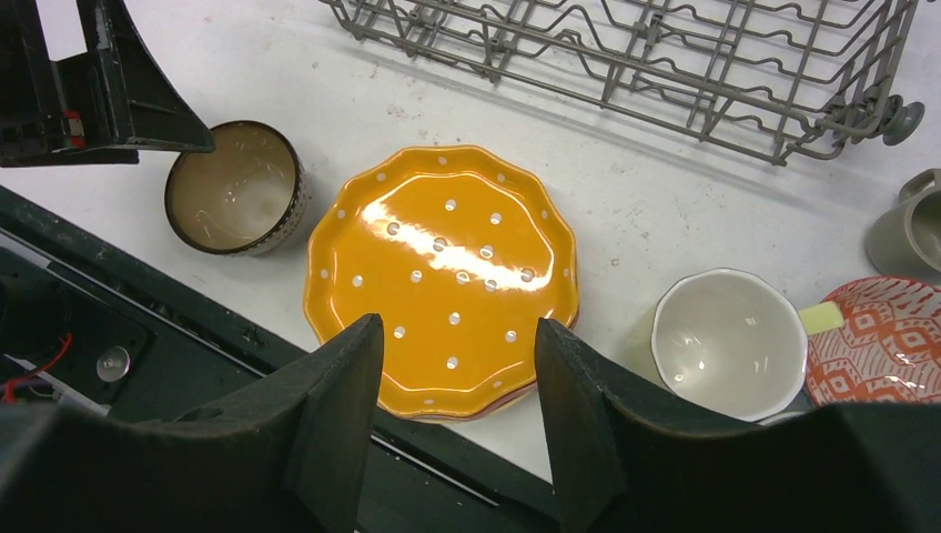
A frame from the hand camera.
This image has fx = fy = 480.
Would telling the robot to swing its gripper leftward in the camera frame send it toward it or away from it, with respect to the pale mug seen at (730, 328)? away from it
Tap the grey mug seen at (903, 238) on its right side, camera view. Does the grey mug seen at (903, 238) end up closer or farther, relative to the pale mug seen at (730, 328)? closer
